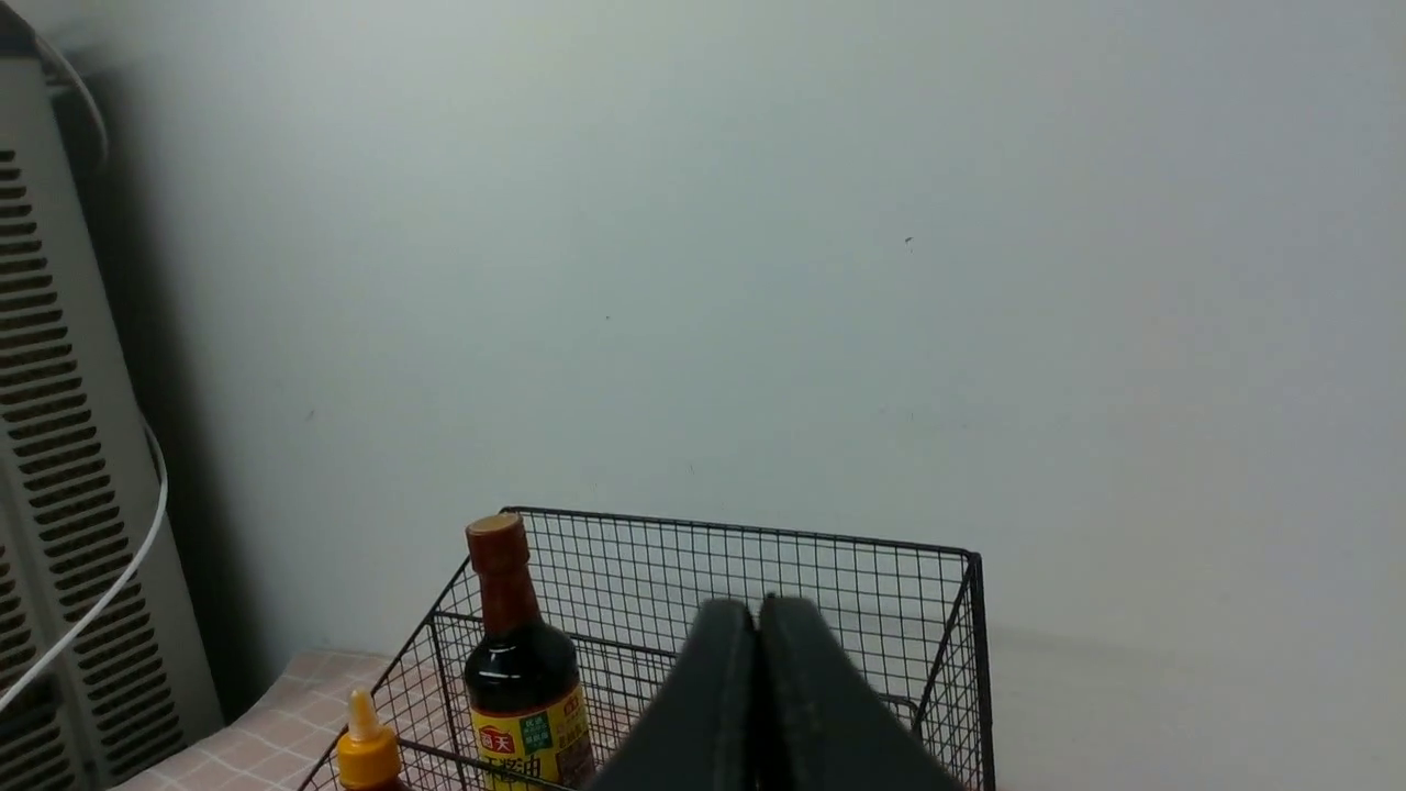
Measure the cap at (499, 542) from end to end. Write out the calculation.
Physical span ≈ 3.2 cm
Edges: (469, 548), (527, 538)
Span in the image = sqrt((527 - 469)^2 + (548 - 538)^2) = 59 px
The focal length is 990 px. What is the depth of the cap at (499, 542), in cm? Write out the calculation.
Distance = focal length * physical span / span in the image = 990 * 3.2 / 59 = 53.7 cm
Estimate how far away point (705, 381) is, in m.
0.786
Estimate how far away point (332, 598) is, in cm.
117.8
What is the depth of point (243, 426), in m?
1.172
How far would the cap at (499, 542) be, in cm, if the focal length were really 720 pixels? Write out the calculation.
Distance = focal length * physical span / span in the image = 720 * 3.2 / 59 = 39.1 cm
